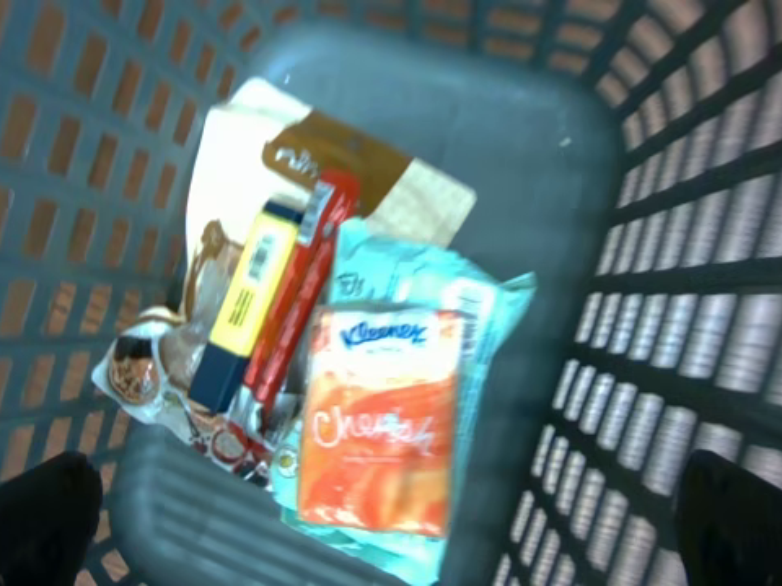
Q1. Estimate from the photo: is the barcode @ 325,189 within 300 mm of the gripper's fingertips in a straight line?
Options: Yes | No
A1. Yes

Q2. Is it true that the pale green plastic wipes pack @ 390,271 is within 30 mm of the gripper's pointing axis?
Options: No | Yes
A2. Yes

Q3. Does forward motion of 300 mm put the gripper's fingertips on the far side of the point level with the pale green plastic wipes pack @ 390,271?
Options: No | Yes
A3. Yes

